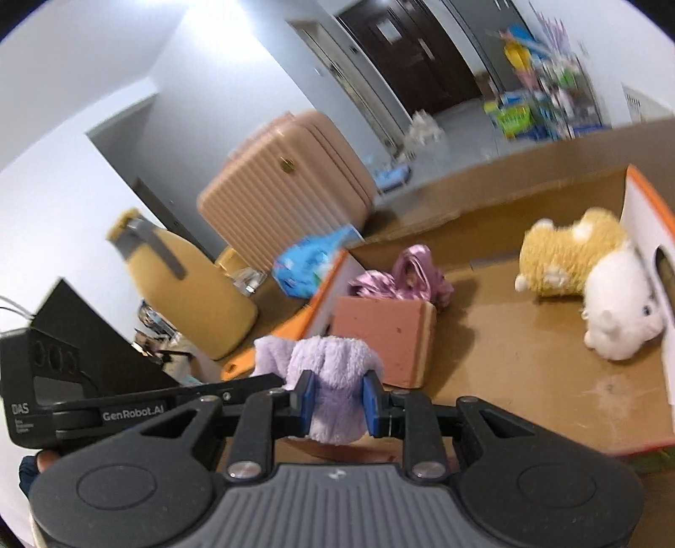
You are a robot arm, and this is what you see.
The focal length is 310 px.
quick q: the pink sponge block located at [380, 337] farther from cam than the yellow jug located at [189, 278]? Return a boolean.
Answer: False
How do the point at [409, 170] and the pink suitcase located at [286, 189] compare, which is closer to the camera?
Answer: pink suitcase located at [286, 189]
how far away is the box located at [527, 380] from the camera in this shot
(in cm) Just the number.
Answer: 20
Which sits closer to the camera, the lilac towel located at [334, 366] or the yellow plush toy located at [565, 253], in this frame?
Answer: lilac towel
